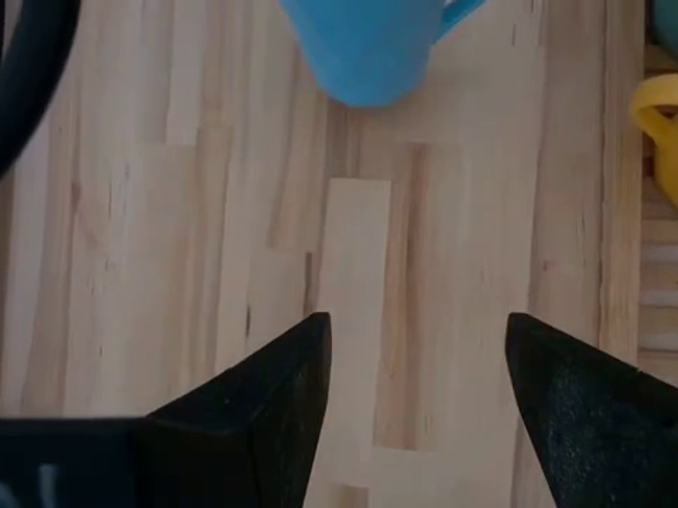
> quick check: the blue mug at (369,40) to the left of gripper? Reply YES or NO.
YES
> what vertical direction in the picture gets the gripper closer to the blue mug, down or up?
Up
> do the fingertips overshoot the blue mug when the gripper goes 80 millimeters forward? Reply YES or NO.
NO
